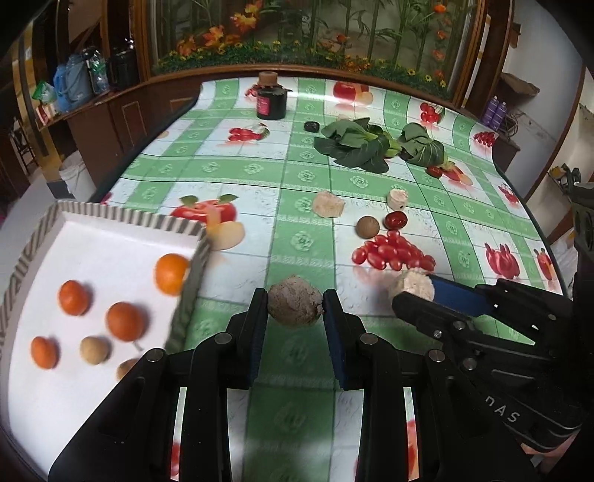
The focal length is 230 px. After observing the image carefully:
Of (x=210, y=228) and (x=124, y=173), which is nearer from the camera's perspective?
(x=210, y=228)

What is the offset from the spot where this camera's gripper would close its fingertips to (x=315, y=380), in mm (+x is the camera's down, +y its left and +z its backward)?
(62, -15, -8)

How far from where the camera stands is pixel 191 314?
0.161 meters

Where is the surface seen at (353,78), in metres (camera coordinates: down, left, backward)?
(-0.807, -0.287, -0.881)

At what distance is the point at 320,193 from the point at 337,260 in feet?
0.239

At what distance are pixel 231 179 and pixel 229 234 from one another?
0.085 metres

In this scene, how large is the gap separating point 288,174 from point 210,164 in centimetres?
10.7

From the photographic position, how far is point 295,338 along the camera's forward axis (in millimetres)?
158

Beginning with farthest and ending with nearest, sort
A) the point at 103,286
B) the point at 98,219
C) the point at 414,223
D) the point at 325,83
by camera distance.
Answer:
the point at 325,83 → the point at 414,223 → the point at 98,219 → the point at 103,286

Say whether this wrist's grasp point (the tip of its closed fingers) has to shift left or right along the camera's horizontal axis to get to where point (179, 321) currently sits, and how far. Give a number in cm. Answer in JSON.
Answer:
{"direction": "left", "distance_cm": 7.7}

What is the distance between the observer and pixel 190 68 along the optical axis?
0.836 meters

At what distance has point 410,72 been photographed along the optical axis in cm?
88.8

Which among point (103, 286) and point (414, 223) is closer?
point (103, 286)

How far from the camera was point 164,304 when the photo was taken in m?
0.157

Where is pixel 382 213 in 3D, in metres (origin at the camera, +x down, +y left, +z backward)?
(-0.033, -0.101, -0.246)

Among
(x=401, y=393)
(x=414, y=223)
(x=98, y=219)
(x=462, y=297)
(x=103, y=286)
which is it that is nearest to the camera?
(x=401, y=393)

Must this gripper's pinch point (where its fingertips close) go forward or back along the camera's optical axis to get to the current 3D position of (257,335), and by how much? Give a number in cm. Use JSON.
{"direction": "back", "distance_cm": 4.4}

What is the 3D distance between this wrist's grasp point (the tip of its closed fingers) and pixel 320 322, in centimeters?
5.0

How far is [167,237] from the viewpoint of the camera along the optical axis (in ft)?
0.594

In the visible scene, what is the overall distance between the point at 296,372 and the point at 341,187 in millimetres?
210

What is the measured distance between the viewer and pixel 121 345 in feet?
0.421

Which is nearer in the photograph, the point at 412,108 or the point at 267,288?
the point at 267,288

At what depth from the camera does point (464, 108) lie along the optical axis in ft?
3.337

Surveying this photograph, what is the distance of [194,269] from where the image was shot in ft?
0.514

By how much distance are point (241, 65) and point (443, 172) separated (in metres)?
1.030

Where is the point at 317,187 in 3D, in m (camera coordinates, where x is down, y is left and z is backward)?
(-0.065, -0.028, -0.264)

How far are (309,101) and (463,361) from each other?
0.507 metres
